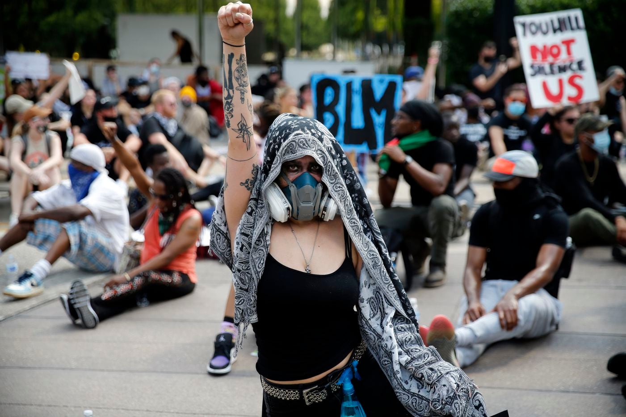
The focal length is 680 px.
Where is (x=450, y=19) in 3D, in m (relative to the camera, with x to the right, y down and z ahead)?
(4.29, -5.91, 21.19)

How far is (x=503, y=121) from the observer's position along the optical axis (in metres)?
10.0

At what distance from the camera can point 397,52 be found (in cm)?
2006

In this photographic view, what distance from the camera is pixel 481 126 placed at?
11.9 meters

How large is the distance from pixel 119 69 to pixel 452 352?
16.1m

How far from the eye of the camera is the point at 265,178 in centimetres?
272

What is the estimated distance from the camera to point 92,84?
16594 millimetres

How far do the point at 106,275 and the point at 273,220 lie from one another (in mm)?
4504

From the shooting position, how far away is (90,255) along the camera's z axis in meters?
6.64

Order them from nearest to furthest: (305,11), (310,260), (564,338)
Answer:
(310,260) → (564,338) → (305,11)

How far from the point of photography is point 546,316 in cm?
478

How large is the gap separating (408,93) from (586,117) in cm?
584

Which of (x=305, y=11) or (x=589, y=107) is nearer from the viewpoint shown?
(x=589, y=107)

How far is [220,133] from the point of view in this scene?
1639 centimetres

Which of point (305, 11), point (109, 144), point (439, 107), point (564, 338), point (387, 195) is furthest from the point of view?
point (305, 11)

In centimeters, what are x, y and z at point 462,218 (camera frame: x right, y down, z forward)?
(152, 10, 691)

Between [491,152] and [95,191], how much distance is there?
282 inches

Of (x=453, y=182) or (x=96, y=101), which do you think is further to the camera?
(x=96, y=101)

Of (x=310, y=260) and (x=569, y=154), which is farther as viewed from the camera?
(x=569, y=154)

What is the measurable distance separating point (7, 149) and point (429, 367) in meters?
8.91

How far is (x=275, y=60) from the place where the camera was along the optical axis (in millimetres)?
23734

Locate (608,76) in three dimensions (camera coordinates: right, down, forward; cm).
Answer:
(488, -218, 1118)

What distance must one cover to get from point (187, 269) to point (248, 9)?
3.84m
